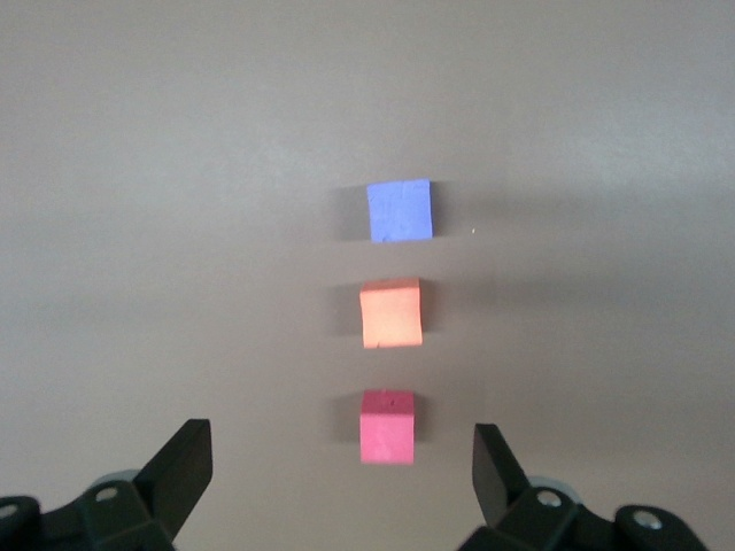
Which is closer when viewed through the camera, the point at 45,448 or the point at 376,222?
the point at 376,222

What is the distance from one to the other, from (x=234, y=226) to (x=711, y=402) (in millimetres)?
600

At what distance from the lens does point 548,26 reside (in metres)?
0.45

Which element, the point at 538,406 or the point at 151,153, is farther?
the point at 538,406

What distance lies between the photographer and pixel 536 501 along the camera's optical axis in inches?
4.09

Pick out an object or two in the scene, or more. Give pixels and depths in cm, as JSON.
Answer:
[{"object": "purple-blue cube", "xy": [399, 209], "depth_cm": 44.1}, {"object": "red-pink cube", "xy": [387, 425], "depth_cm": 49.3}, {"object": "orange block", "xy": [392, 312], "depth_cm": 46.6}]

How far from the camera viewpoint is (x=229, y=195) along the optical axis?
0.51 m

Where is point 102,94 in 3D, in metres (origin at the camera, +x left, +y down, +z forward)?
(0.298, -0.206, 0.489)

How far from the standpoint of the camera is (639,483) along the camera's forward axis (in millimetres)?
553

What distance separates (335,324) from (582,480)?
0.37m

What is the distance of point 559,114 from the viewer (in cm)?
46.8

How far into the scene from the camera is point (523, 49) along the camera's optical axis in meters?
0.46

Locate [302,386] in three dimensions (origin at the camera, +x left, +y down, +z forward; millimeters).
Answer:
(85, 131, 551)

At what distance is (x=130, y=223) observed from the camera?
0.52 m

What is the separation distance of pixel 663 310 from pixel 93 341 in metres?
0.69

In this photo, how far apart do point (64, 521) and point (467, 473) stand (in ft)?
1.76

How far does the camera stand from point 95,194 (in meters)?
0.51

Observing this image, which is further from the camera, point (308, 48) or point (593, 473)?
point (593, 473)
